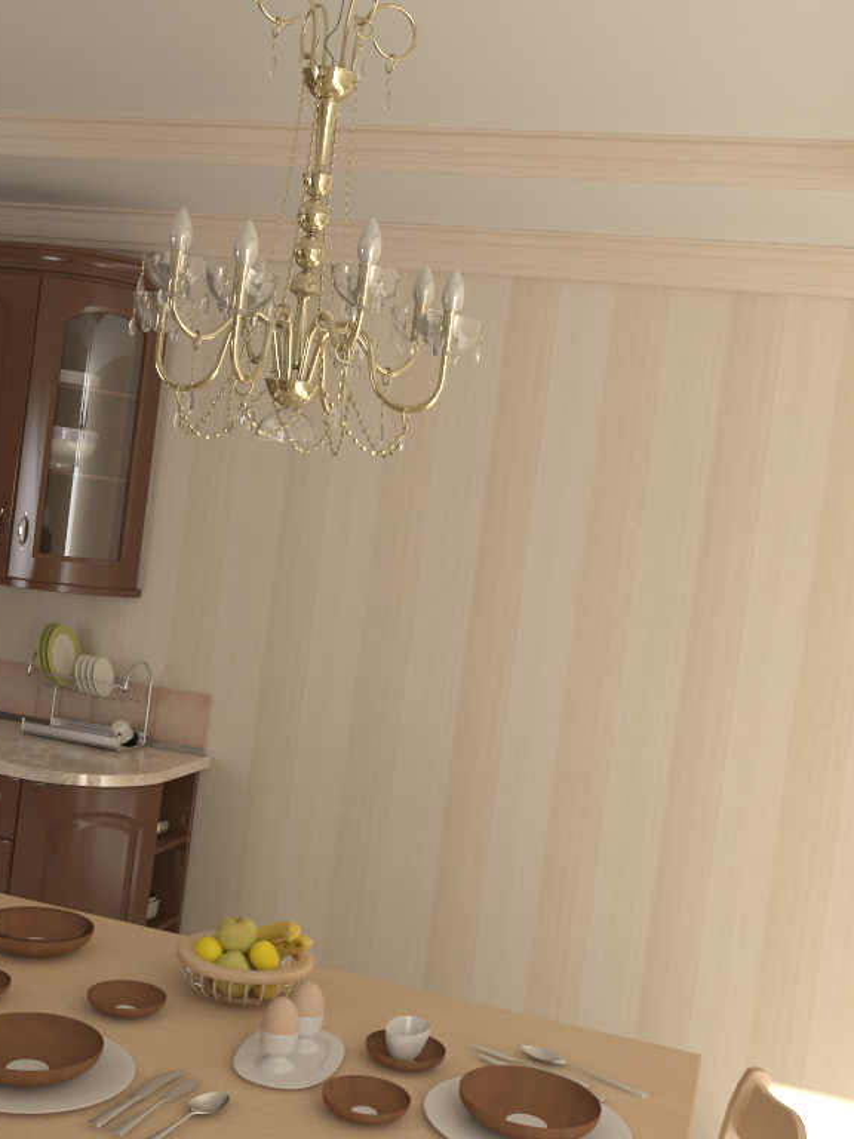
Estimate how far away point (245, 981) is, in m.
2.23
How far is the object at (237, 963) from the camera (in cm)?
221.4
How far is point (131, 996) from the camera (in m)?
2.11
